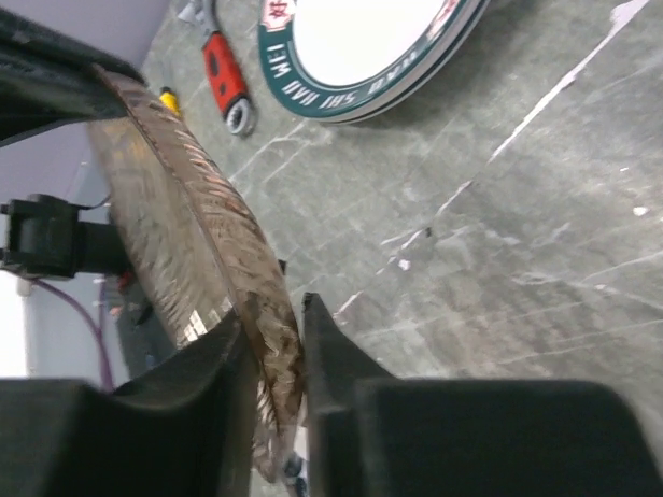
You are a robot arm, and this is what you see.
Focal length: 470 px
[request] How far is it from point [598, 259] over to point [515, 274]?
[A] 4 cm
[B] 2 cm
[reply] [A]
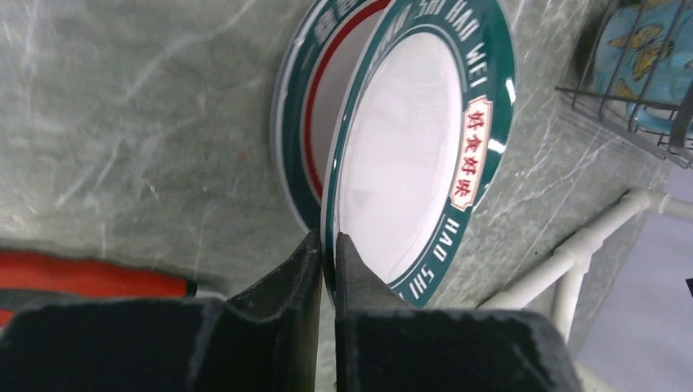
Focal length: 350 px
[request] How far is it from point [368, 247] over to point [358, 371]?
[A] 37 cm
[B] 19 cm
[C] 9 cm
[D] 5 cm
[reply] [B]
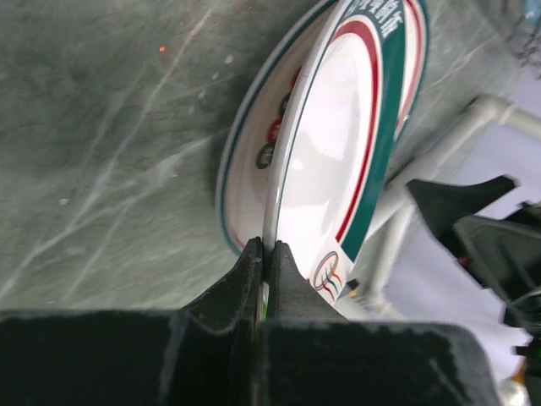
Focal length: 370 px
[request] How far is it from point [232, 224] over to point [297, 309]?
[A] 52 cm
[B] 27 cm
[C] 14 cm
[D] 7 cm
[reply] [C]
